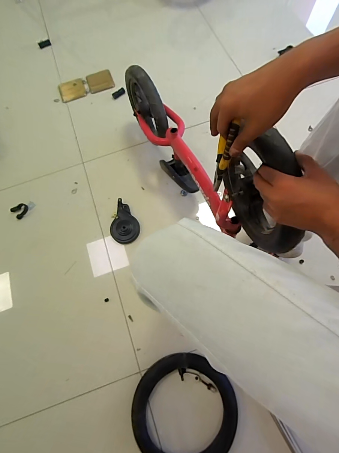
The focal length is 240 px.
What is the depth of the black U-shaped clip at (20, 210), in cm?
93.5
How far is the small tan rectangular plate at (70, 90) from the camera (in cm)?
113.4
